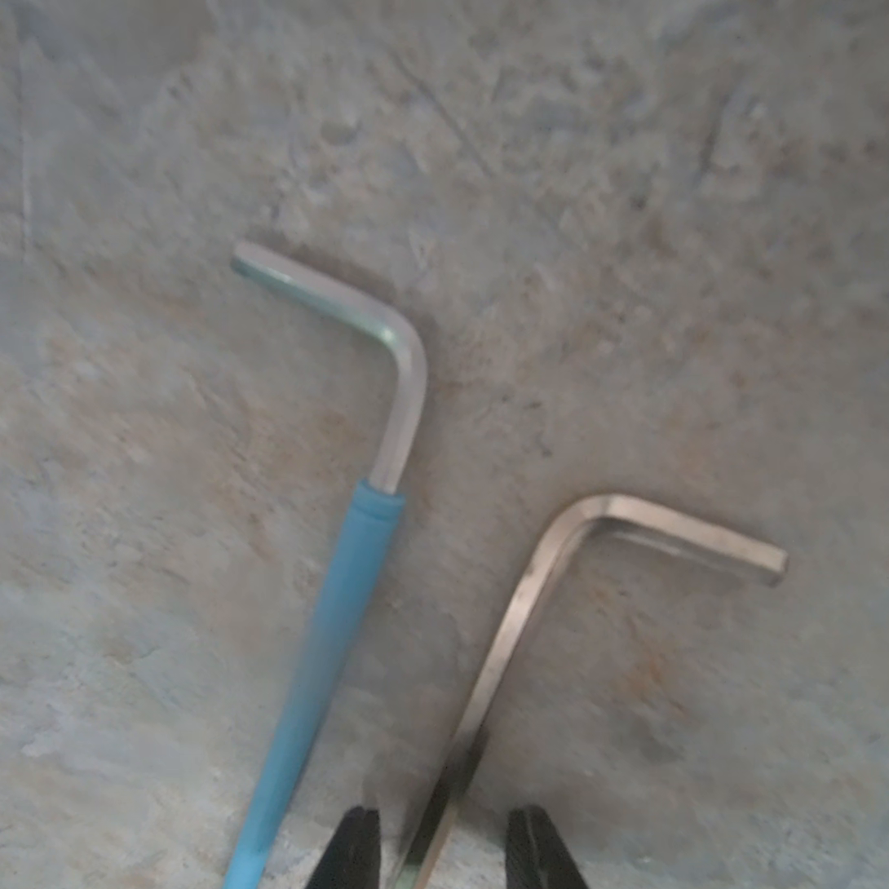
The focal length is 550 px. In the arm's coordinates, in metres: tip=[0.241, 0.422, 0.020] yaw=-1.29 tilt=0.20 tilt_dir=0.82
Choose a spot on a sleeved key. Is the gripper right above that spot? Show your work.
Sleeved key: at (314, 662)
Going straight down, the gripper lands at: (452, 818)
Error right in the image ≈ -0.021 m
Error up in the image ≈ 0.031 m
Image right, in the arm's axes = (cos(yaw), sin(yaw)) = (cos(-1.29), sin(-1.29)) = (0.277, -0.961)
Image up, in the arm's axes = (-sin(yaw), cos(yaw)) = (0.961, 0.277)
Move = error right * image right + error up * image up = -0.021 * (0.277, -0.961) + 0.031 * (0.961, 0.277) = (0.024, 0.029) m
New position = tip + move = (0.241, 0.422) + (0.024, 0.029) = (0.265, 0.451) m
Length of the move = sqrt(0.024^2 + 0.029^2) = 0.038 m
Lined up (within 0.02 m)? 0.038 >= 0.02, so no
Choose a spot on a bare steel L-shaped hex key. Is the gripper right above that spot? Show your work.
Bare steel L-shaped hex key: at (530, 594)
Going straight down, the gripper lands at: (452, 818)
Error right in the image ≈ 0.011 m
Error up in the image ≈ 0.042 m
Image right, in the arm's axes = (cos(yaw), sin(yaw)) = (cos(-1.29), sin(-1.29)) = (0.277, -0.961)
Image up, in the arm's axes = (-sin(yaw), cos(yaw)) = (0.961, 0.277)
Move = error right * image right + error up * image up = 0.011 * (0.277, -0.961) + 0.042 * (0.961, 0.277) = (0.043, 0.001) m
New position = tip + move = (0.241, 0.422) + (0.043, 0.001) = (0.284, 0.423) m
Length of the move = sqrt(0.043^2 + 0.001^2) = 0.043 m
Lined up (within 0.02 m)? 0.043 >= 0.02, so no
